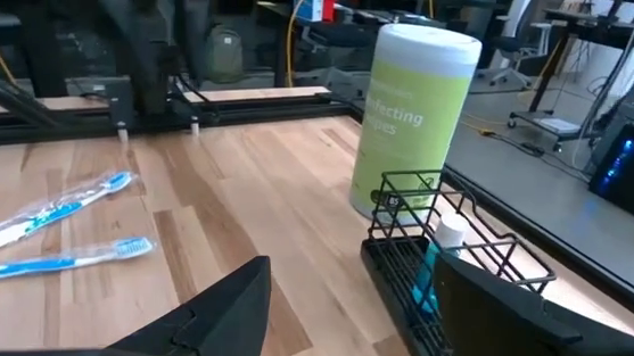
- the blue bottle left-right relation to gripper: right
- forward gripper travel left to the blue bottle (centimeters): 16.5
